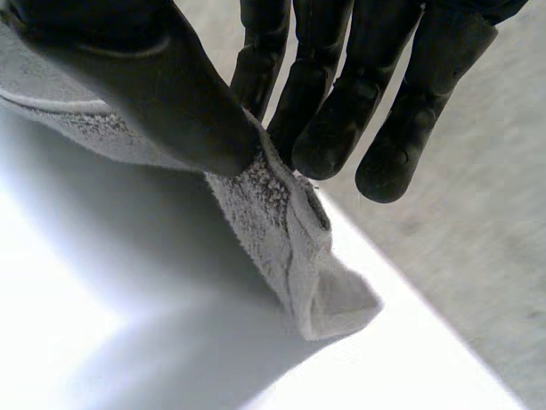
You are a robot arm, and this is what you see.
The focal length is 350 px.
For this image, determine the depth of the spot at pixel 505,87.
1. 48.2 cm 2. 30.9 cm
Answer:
1. 48.2 cm
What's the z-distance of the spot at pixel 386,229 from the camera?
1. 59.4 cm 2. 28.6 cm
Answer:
1. 59.4 cm
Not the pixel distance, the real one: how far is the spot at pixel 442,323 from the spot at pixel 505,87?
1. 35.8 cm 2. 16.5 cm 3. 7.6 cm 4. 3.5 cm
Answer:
1. 35.8 cm
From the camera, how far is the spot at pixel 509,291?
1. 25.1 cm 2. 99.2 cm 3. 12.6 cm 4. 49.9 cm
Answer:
4. 49.9 cm
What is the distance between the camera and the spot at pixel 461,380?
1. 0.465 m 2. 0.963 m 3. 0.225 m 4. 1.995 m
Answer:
1. 0.465 m
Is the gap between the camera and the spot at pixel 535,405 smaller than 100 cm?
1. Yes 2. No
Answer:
1. Yes
